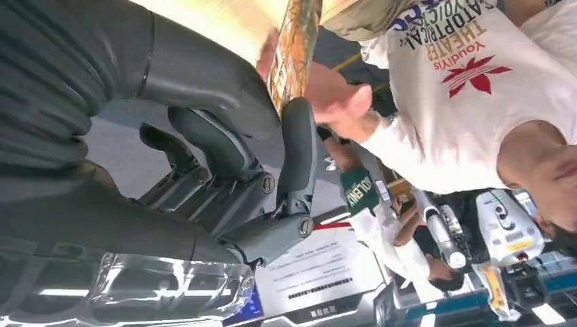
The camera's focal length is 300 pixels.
(1) Tell me how far into the scene point (539,84) sits, measured from the camera. Reply in plain English.
Solution: It's 61.8 cm away.
(2) Which one is more in the foreground, point (514,88) or point (258,36)? Reply in plain English.
Solution: Point (258,36), it seems.
(3) Give me the direct distance from point (539,84) to point (514,88). Reply in plain English.
Solution: I'd say 4.3 cm.
